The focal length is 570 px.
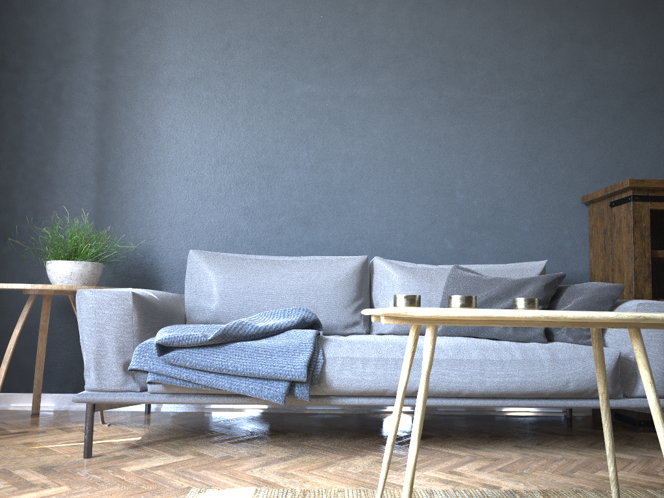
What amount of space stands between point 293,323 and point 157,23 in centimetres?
189

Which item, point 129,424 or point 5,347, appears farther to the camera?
point 5,347

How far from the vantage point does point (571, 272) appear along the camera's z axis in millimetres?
3107

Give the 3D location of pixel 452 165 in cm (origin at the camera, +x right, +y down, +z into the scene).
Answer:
(66, -50, 312)

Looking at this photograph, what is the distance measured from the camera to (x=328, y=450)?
2.17 m

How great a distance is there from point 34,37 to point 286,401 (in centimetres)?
240

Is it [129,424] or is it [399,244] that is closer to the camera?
[129,424]

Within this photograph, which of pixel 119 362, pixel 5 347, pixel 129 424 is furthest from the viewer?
pixel 5 347

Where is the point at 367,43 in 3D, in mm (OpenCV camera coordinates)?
(193, -1176, 3143)

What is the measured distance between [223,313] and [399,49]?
173 centimetres

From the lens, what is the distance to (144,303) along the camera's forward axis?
2.16m

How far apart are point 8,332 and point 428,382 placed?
244 cm

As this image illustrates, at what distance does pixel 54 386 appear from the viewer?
2.89 metres

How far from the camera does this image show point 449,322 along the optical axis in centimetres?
133

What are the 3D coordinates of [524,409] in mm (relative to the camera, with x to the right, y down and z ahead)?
(1011, 795, 3023)

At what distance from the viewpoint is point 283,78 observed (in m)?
3.10

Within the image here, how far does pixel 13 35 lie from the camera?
3.03 m

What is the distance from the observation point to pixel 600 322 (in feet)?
4.45

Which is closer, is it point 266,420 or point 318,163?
point 266,420

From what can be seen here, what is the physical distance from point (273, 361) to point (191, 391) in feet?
1.03

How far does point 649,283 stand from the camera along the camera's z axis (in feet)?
8.82

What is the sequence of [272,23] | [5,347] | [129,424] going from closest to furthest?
[129,424]
[5,347]
[272,23]

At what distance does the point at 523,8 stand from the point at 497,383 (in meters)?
2.23
